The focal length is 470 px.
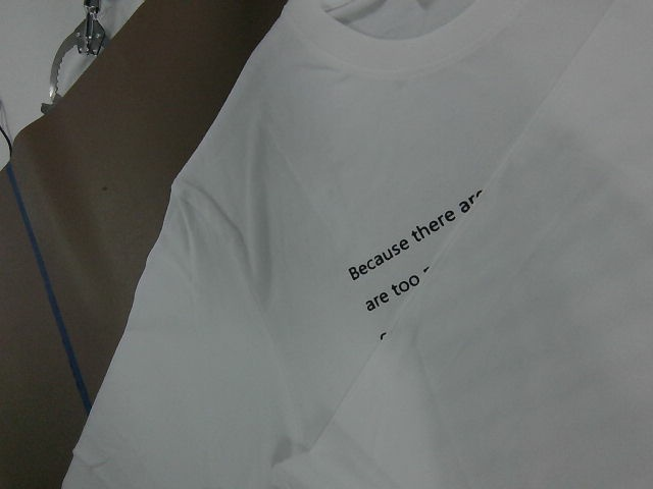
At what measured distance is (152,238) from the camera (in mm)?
406

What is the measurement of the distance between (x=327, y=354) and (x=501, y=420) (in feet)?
0.381

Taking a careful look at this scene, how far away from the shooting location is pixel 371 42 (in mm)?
314

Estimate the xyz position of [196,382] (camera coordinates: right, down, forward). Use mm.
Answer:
(-105, 112, 379)

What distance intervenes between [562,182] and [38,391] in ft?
1.672

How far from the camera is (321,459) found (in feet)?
1.051

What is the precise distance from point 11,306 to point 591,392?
1.774 feet

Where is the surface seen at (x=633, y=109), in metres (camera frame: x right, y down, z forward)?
(0.157, -0.069, 0.242)

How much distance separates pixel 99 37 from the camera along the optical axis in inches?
22.44

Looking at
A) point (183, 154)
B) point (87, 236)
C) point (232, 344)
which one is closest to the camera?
point (232, 344)

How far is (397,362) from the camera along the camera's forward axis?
0.978ft

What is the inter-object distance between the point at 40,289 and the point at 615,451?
505 mm

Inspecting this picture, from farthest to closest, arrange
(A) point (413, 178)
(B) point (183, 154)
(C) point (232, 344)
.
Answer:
(B) point (183, 154)
(C) point (232, 344)
(A) point (413, 178)

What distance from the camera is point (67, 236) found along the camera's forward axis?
0.461 metres

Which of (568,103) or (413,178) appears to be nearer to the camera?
(568,103)

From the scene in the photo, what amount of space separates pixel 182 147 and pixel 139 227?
8.3cm

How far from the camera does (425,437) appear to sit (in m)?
0.288

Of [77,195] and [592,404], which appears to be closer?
[592,404]

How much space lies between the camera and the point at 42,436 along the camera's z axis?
0.472m

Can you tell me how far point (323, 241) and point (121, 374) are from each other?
9.24 inches

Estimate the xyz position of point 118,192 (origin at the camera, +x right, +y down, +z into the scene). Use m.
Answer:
(-0.190, -0.046, 0.428)

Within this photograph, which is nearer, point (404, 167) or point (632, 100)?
point (632, 100)

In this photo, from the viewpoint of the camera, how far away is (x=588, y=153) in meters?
0.251
